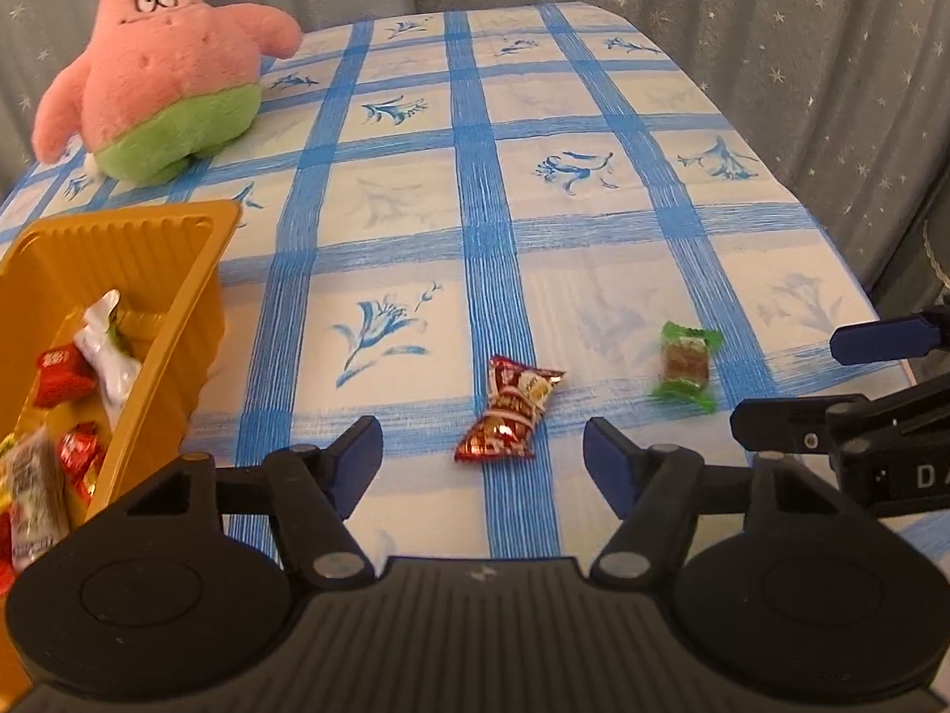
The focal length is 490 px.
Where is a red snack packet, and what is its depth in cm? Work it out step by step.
Location: (519, 389)
Endpoints: (491, 460), (527, 365)
Apparent size = √((527 − 491)² + (460 − 365)²) = 102 px
Actual size ≈ 4.2 cm
Depth = focal length × actual size ÷ apparent size = 490 × 4.2 ÷ 102 = 20.2 cm
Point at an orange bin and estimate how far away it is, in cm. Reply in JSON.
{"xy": [159, 253], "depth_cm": 22.7}
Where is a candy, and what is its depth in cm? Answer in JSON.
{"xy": [686, 348], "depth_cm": 20.6}
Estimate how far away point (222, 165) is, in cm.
34.5
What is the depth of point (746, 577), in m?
0.051
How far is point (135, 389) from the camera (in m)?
0.150
